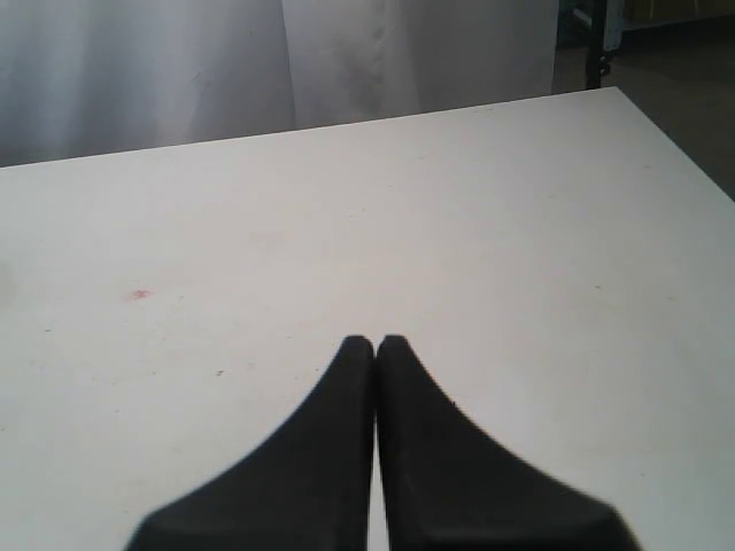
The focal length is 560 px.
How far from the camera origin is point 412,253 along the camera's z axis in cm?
44.9

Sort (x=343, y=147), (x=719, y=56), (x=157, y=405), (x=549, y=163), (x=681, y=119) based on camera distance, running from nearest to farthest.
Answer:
(x=157, y=405) → (x=549, y=163) → (x=343, y=147) → (x=681, y=119) → (x=719, y=56)

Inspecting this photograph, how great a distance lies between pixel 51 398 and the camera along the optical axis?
36.9 centimetres

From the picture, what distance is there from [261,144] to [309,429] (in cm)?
61.0

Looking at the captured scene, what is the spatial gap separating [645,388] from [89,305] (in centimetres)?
39.5

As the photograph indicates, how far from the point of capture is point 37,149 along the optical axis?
2.725 ft

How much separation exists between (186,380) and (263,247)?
5.78 inches

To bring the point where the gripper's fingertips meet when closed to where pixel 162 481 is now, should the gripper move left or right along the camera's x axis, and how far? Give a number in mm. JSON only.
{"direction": "left", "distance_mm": 112}

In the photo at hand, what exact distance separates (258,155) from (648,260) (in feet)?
1.343

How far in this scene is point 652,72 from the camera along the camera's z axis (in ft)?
7.342

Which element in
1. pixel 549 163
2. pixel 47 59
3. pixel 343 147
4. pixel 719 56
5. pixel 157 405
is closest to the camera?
pixel 157 405

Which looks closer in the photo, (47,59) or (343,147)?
(343,147)

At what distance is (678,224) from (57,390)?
45.7 centimetres

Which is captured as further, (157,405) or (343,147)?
(343,147)

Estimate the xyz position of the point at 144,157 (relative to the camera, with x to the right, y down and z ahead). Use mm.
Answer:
(-260, -111, 667)

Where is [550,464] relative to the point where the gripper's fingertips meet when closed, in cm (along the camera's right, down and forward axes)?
(9.2, 7.4, 16.8)

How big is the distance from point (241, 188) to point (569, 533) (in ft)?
1.802

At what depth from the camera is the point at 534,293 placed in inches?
15.43

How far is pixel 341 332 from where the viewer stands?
385mm

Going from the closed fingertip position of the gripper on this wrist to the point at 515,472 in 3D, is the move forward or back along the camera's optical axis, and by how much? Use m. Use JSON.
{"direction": "back", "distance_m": 0.053}

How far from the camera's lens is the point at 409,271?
0.430 m

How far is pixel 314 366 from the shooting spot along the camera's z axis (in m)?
0.363

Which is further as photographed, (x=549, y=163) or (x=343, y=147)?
(x=343, y=147)

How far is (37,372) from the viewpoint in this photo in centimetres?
39.1

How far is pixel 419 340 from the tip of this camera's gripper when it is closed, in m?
0.253

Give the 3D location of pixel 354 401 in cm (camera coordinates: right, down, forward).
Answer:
(-0.2, 2.3, 8.8)

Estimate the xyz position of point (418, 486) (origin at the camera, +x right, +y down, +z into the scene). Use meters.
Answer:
(0.006, 0.026, 0.063)
